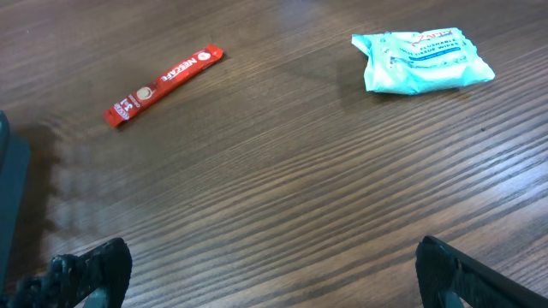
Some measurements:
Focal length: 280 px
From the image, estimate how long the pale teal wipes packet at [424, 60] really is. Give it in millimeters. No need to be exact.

Best guess, 111 mm.

